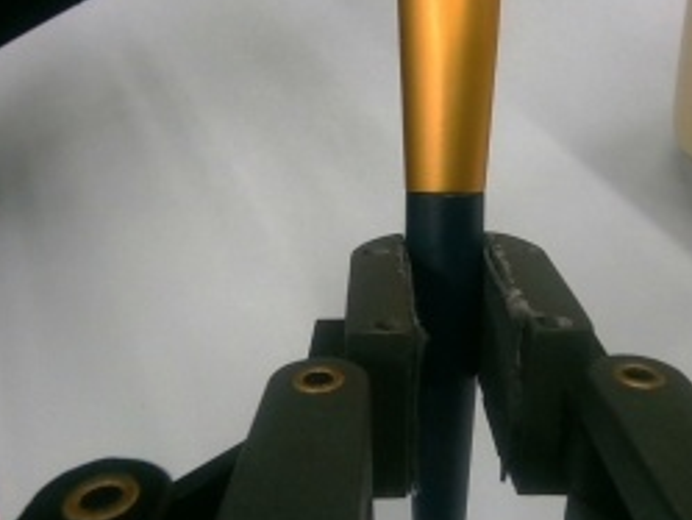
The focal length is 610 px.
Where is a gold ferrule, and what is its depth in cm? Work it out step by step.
Position in the image: (459, 145)
Edges: (404, 83), (493, 83)
Size in the image = 493 - 404 = 89 px
Physical size: about 1.2 cm
Distance = focal length * physical size / size in the image = 610 * 1.2 / 89 = 8.2 cm
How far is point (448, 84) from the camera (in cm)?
7.8
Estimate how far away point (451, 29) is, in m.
0.076
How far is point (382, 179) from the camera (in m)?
0.276
